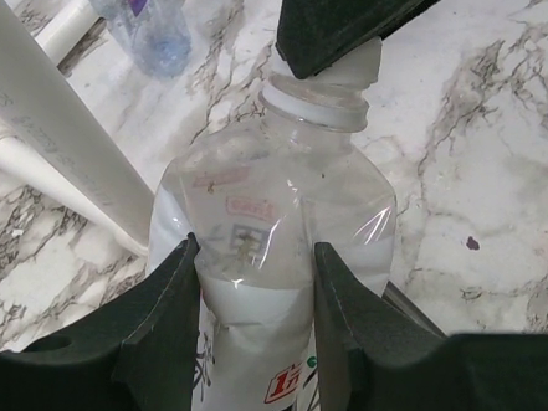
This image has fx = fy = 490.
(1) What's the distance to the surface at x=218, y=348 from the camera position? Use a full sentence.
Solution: The distance between the lens and the surface at x=218, y=348 is 14.2 cm.
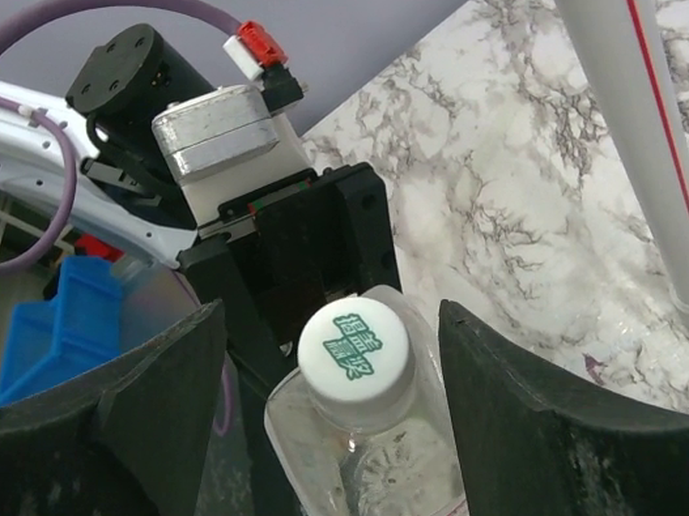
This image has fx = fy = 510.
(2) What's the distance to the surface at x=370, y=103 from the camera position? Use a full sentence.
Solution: The distance between the lens and the surface at x=370, y=103 is 72.4 cm.
